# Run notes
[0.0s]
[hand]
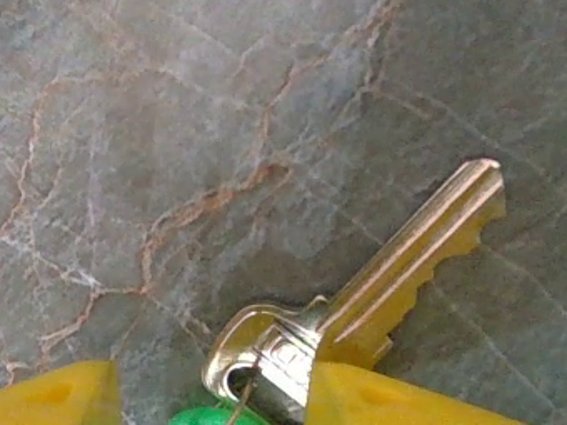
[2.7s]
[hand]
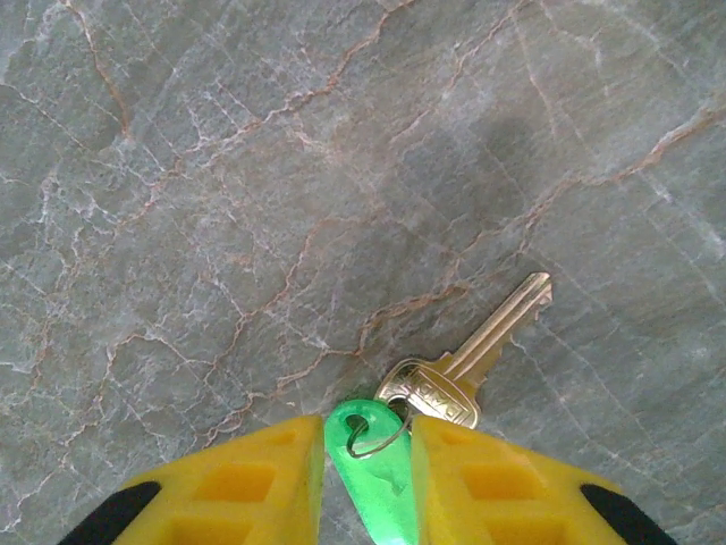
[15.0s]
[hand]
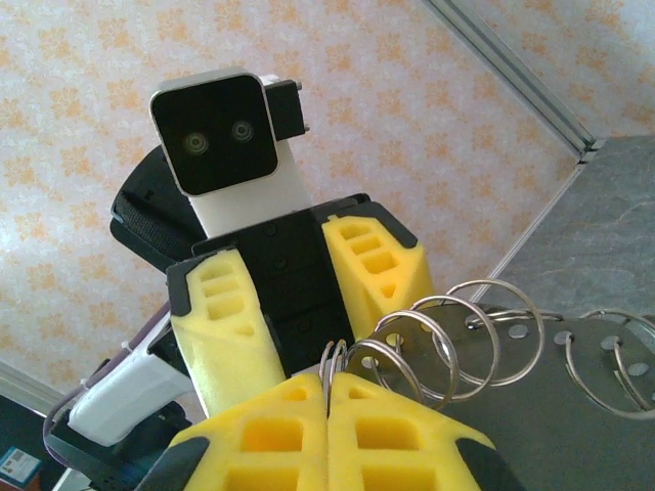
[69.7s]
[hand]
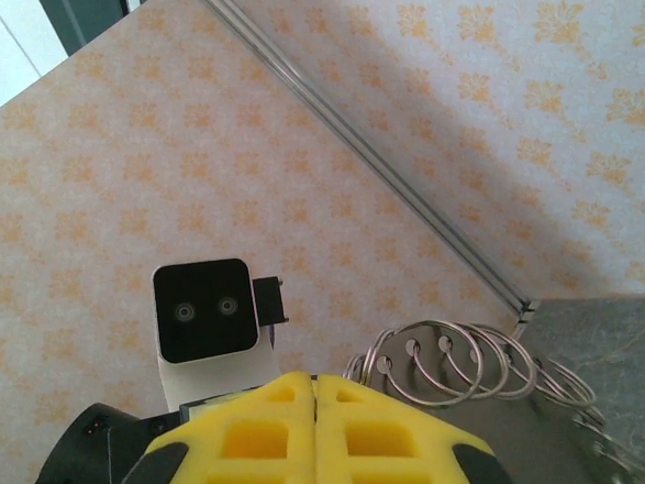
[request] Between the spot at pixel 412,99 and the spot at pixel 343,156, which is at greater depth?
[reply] The spot at pixel 343,156.
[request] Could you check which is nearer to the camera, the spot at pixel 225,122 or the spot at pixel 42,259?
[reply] The spot at pixel 42,259.
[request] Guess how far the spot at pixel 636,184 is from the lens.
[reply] Roughly 52.9 centimeters.
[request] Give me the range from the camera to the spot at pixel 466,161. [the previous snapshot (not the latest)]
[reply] Roughly 78.0 centimeters.
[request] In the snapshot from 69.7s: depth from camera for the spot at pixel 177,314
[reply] Roughly 17.9 centimeters.
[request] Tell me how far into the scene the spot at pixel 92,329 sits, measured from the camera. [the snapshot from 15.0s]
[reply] Roughly 74.9 centimeters.
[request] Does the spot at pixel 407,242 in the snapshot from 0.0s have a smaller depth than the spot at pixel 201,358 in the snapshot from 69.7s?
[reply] Yes.
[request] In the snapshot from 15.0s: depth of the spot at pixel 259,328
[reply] Roughly 11.0 centimeters.
